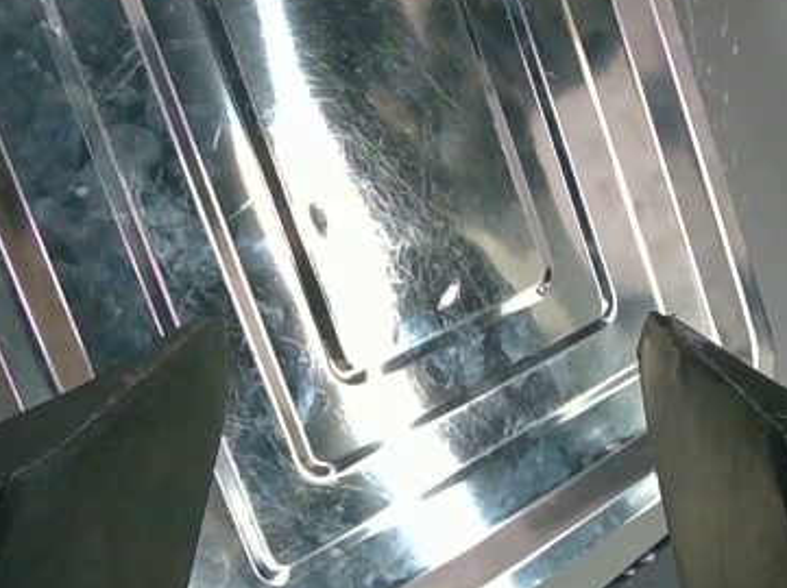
<question>Is my end effector aligned on the metal tray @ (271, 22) inside 3 cm? (yes/no)</question>
<answer>no</answer>
<question>If the gripper moves 20 cm in the direction it points, is it still short of the metal tray, or not? (yes/no)</question>
<answer>no</answer>
